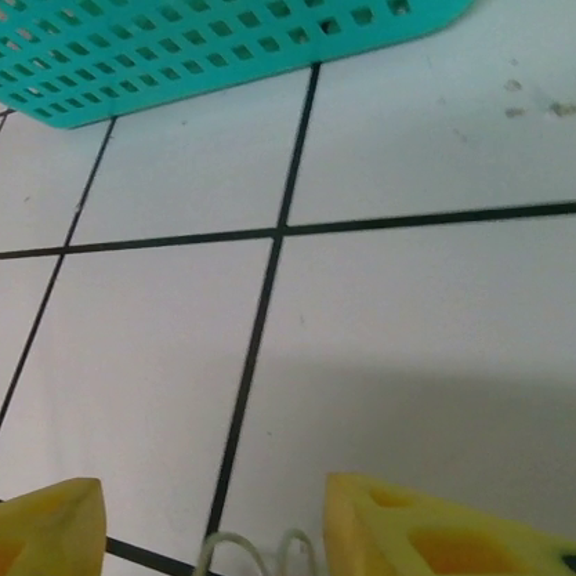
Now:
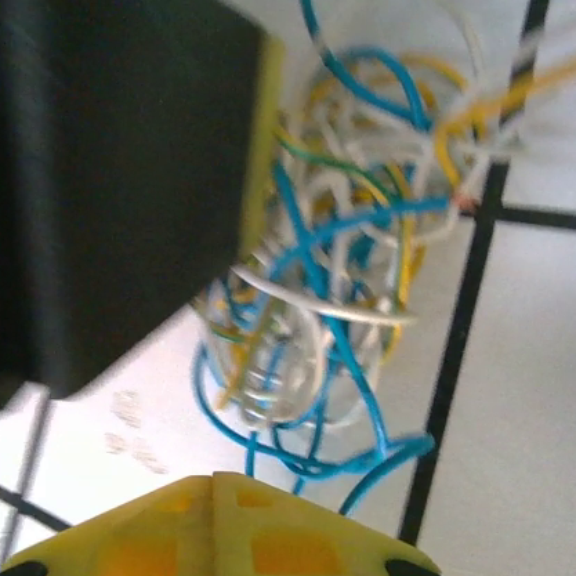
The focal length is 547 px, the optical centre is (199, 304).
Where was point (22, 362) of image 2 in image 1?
moved
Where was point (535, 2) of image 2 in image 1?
[240, 399]
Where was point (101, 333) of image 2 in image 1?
moved
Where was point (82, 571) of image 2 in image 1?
on the gripper
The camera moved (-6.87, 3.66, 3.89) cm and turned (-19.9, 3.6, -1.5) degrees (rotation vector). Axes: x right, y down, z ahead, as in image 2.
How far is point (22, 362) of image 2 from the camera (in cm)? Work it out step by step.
Match in image 1: it moved, so can't triangulate
Estimated depth ≈ 7.8 cm
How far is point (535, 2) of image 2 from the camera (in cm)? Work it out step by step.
Match in image 1: (240, 399)
Lens distortion: small
With the camera's turn undone = (240, 399) rotated by (19.9, -3.6, 1.5) degrees = (205, 208)
Parallax in x = 205 - 535 = -330 px
Pixels from centre = 205 - 199 = 6 px
Depth = (focal length * move right - pixels from centre * move ahead) / parallax = (547 * (-6.87) - 6 * 3.89) / (-330) = (-3757.89 - 23.34) / (-330) = -3781.23 / (-330) = 11.5 cm
